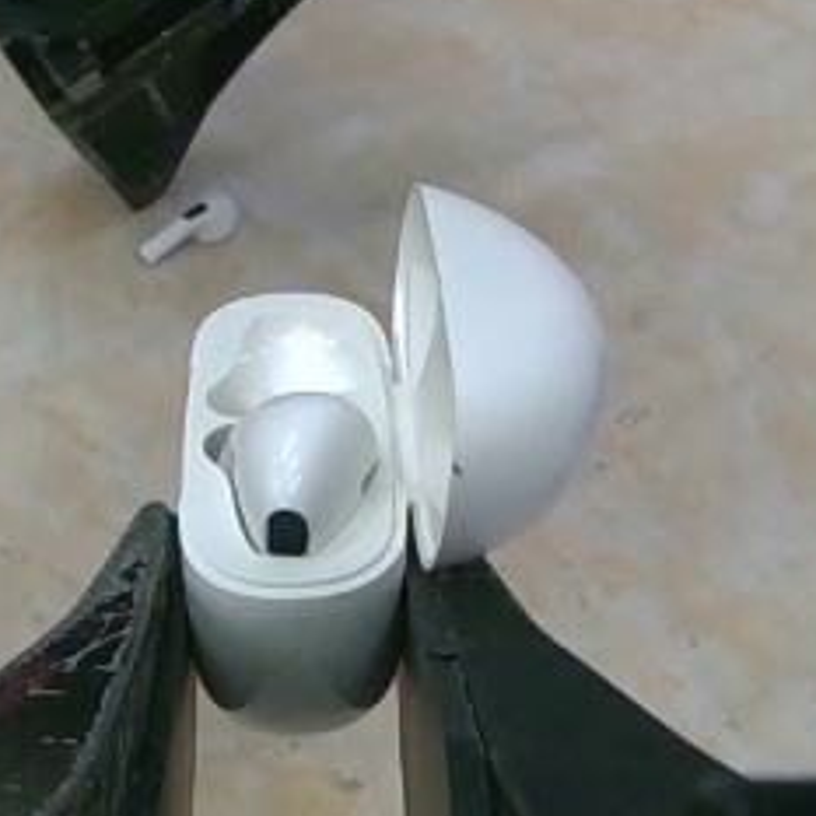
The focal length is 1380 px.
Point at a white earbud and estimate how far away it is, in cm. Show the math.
Location: (299, 460)
Edges: (281, 396), (330, 546)
Apparent size = √((330 - 281)² + (546 - 396)²) = 158 px
Actual size ≈ 1.5 cm
Distance from the camera = focal length · actual size / apparent size = 1380 · 1.5 / 158 = 13.1 cm
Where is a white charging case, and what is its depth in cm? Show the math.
Location: (478, 390)
Edges: (192, 623), (534, 238)
Apparent size = √((534 - 192)² + (623 - 238)²) = 515 px
Actual size ≈ 4.7 cm
Distance from the camera = focal length · actual size / apparent size = 1380 · 4.7 / 515 = 12.6 cm
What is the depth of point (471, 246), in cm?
12.7
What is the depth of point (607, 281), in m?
0.404
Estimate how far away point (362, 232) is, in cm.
40.7
